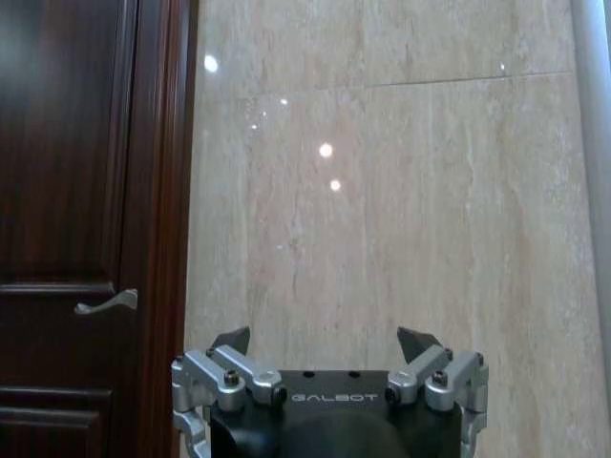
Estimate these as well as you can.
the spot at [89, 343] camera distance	55.9 centimetres
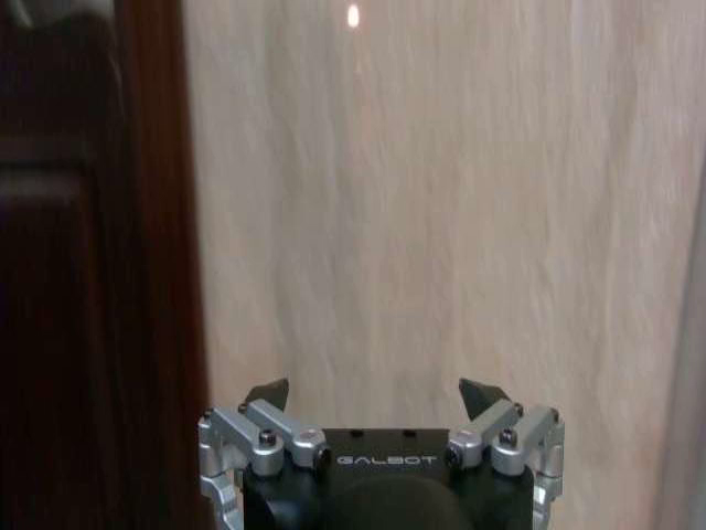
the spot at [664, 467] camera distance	36.0 centimetres
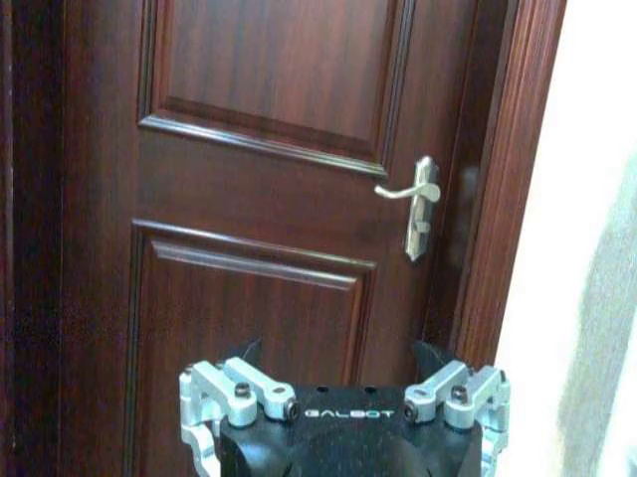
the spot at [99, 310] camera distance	60.7 centimetres
